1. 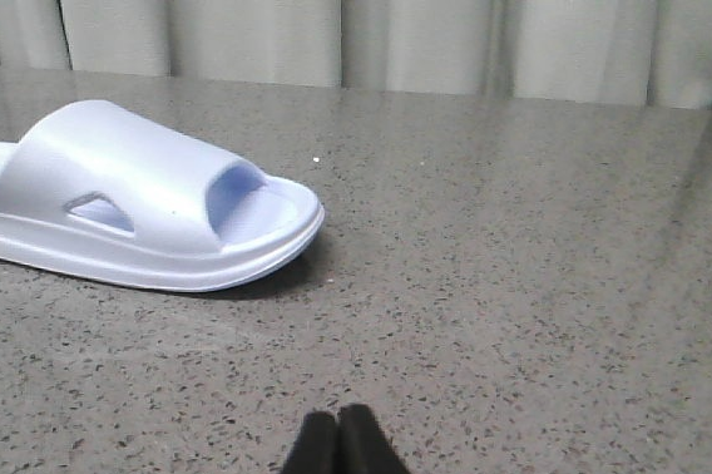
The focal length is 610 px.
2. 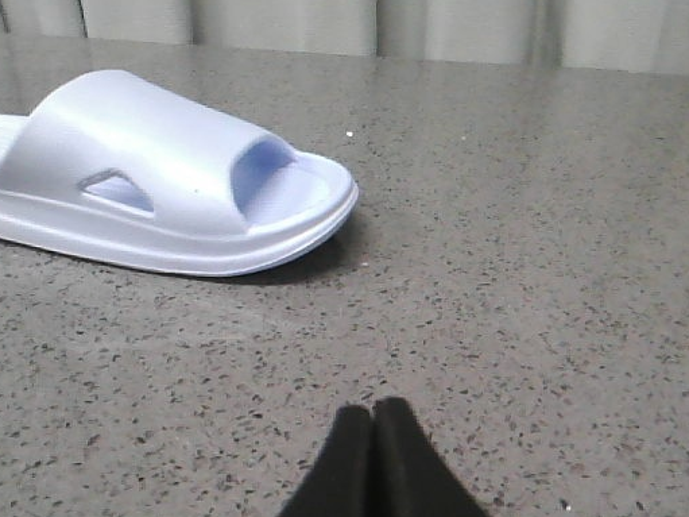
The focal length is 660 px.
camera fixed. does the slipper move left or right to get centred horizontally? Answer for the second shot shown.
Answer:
Right
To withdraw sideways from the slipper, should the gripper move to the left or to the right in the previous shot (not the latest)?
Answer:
Right
